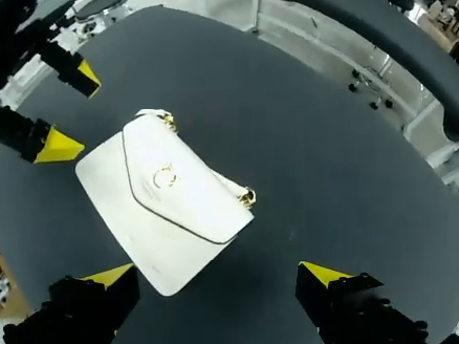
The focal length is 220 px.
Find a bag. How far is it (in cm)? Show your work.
Location: (167, 197)
Endpoints: (115, 238), (202, 160)
Size in the image = √((202 - 115)² + (238 - 160)²) = 117 px
Real size ≈ 13.2 cm
Depth = focal length · real size / size in the image = 220 · 13.2 / 117 = 24.8 cm
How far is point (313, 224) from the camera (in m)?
0.281
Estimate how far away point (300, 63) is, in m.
0.388
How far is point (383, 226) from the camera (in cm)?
27.5
